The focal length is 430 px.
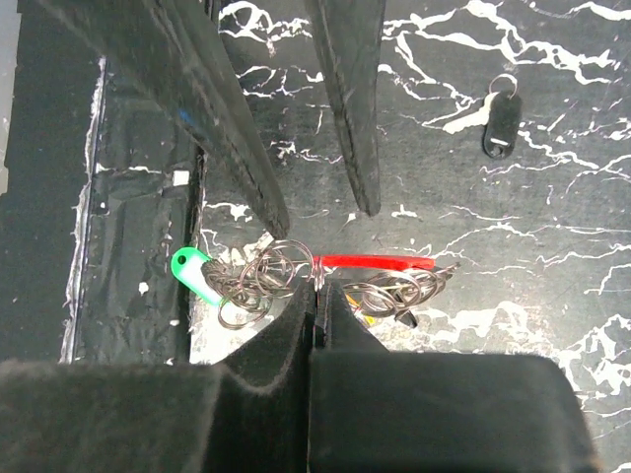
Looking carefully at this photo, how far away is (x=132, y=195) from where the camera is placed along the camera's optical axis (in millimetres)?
285

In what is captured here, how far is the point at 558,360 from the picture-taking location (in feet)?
0.88

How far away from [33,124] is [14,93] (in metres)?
0.03

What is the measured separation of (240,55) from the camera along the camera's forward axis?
29.5cm

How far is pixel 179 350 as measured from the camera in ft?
0.90

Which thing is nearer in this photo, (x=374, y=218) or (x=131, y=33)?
(x=131, y=33)

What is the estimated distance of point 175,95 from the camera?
88 mm

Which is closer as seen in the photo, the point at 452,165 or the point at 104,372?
the point at 104,372

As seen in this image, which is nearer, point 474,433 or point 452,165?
point 474,433

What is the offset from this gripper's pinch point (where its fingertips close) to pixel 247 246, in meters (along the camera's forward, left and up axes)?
(0.128, 0.044, 0.012)

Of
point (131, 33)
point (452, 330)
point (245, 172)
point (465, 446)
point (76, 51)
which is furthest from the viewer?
point (76, 51)

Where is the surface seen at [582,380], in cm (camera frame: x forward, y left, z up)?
(26.6, -17.5, -9.5)

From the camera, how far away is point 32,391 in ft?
0.11

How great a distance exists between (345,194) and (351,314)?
181 mm

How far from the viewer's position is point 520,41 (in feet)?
0.97

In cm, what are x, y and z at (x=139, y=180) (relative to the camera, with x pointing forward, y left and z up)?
(28.6, 11.4, 3.6)

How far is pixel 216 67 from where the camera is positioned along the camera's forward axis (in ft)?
0.29

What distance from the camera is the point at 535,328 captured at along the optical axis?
27.0cm

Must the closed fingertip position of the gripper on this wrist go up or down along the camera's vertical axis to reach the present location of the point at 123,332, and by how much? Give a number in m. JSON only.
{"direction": "down", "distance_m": 0.041}

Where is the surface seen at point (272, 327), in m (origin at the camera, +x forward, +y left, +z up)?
(0.100, 0.010, -0.021)

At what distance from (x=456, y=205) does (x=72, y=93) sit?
0.27 metres

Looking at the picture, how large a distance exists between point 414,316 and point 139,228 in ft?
0.61

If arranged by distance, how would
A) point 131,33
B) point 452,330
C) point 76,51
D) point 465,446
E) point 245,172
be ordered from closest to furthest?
point 465,446, point 131,33, point 245,172, point 452,330, point 76,51

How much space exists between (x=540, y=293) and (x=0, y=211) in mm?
353

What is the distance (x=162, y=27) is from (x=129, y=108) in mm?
238

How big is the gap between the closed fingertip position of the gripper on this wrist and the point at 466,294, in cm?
15.9

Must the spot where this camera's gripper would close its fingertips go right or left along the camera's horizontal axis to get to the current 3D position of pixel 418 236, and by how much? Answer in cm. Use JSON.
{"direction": "right", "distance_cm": 6.7}
